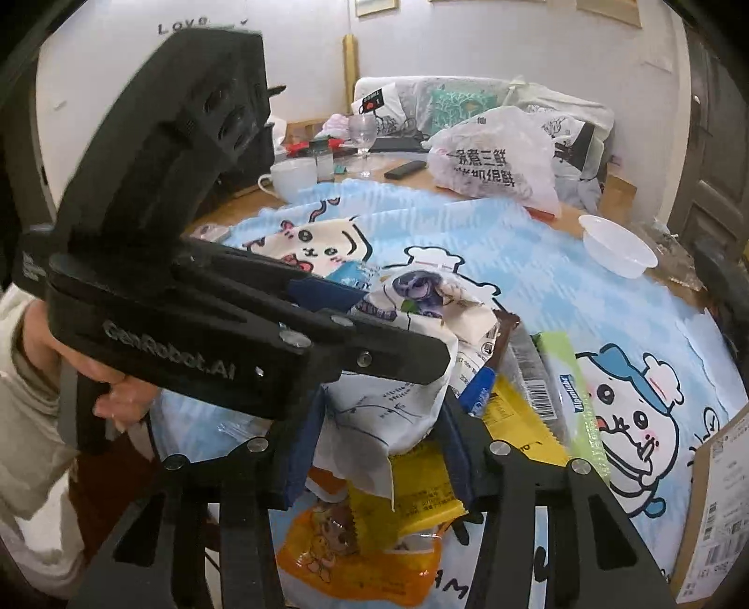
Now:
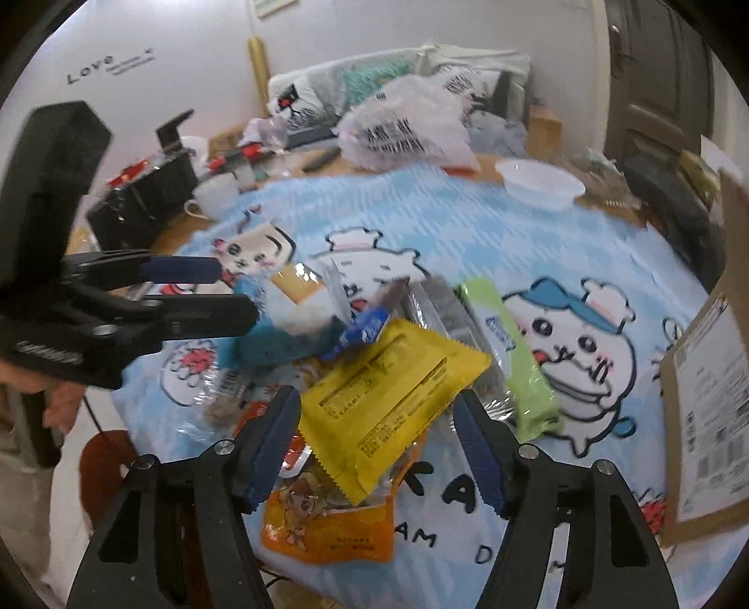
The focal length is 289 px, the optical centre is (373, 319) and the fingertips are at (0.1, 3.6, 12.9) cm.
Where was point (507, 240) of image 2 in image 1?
[582, 297]
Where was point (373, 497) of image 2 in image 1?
[415, 539]
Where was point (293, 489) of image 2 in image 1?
[331, 515]
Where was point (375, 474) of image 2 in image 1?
[427, 522]
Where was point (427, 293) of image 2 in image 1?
[507, 334]
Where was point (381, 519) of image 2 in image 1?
[423, 567]
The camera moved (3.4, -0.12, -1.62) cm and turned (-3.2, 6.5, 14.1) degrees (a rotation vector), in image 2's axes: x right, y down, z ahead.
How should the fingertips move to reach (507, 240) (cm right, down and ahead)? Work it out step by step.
Match in image 1: (582, 297)
Lens distortion: too large to triangulate
Depth ≈ 29.0 cm
Right of the camera ≈ 15.0 cm
Down from the camera ≈ -8.9 cm
Offset = (right, down, depth) − fingertips = (15.0, -8.9, 29.0) − (0.1, 3.6, 12.9) = (14.9, -12.5, 16.1) cm
Between the fingers? no
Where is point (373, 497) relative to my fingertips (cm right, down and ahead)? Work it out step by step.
Match in image 1: (415, 539)
Lens distortion: too large to triangulate
Depth ≈ 12.9 cm
Right of the camera ≈ 0.0 cm
Down from the camera ≈ 9.2 cm
Offset = (right, down, depth) − fingertips = (0.0, 9.2, 12.9) − (0.1, 3.6, 12.9) = (-0.1, 5.6, 0.0) cm
Between the fingers? no
